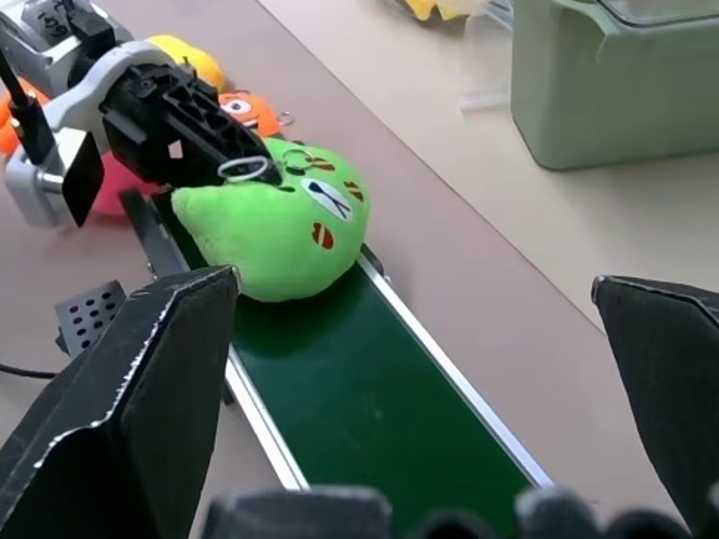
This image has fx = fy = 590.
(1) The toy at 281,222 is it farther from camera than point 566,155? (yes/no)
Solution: No
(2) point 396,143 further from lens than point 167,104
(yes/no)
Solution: Yes
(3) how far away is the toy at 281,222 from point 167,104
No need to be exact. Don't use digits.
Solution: Ninety-five millimetres
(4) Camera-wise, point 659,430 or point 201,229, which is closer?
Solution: Point 659,430
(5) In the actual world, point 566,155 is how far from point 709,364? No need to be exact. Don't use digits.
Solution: Three hundred ninety-six millimetres
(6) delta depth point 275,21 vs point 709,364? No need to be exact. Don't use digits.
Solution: Five hundred forty-seven millimetres
